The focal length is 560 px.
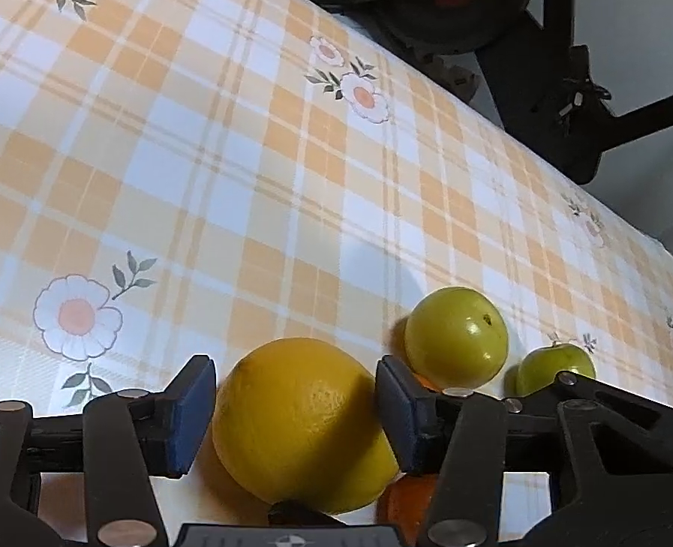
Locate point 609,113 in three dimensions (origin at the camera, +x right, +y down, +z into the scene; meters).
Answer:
(0.587, -0.327, 1.059)

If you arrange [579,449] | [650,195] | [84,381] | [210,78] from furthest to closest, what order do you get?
[650,195], [210,78], [84,381], [579,449]

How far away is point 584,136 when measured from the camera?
111.9 cm

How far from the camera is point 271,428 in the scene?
148 mm

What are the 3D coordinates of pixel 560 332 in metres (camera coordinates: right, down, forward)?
(0.153, 0.042, 0.361)

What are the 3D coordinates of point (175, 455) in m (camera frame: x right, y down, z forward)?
(-0.030, 0.035, 0.101)

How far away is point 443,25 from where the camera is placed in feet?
4.105

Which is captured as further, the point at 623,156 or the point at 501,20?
the point at 623,156

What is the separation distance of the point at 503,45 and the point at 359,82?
102.9 cm

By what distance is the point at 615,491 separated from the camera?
6.7 centimetres

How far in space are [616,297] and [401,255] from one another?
26.6 cm

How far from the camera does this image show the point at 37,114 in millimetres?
192

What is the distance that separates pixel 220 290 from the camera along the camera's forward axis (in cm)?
21.4

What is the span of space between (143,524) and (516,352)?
28.7 cm

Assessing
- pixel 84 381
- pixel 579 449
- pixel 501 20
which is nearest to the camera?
pixel 579 449

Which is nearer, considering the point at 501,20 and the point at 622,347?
the point at 622,347

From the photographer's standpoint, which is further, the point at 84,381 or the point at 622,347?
the point at 622,347

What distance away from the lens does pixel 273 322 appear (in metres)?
0.223

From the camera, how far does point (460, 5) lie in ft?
3.945

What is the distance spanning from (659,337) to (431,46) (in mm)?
1033

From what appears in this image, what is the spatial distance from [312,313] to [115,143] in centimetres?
10.8

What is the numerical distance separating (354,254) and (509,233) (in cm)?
15.4

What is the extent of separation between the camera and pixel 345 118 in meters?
0.315
